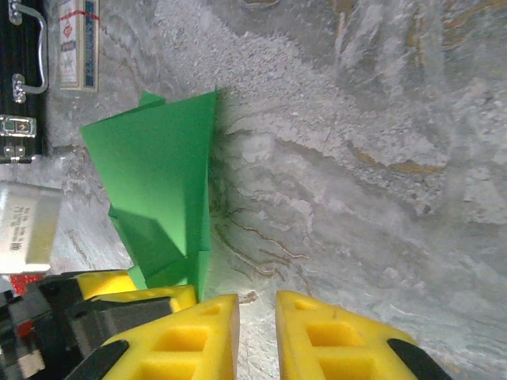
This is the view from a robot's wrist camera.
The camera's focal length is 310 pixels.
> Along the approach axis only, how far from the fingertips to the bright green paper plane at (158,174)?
Depth-wise, along the approach, the bright green paper plane at (158,174) lies in front of the fingers by 0.110 m.
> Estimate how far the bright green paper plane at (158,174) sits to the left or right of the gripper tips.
The side-to-side move that centers the gripper on the bright green paper plane at (158,174) is 0.060 m left.
